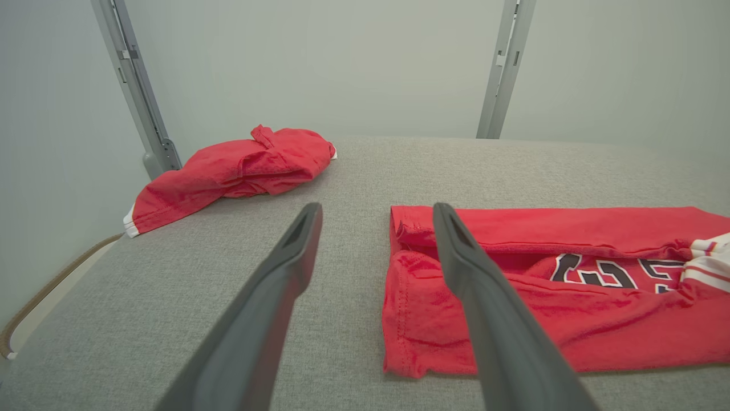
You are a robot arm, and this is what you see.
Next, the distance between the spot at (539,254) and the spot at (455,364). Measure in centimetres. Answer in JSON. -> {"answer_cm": 12}
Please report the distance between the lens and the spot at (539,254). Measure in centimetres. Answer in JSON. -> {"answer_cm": 24}
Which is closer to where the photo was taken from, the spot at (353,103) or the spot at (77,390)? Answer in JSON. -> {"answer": "spot at (77,390)"}
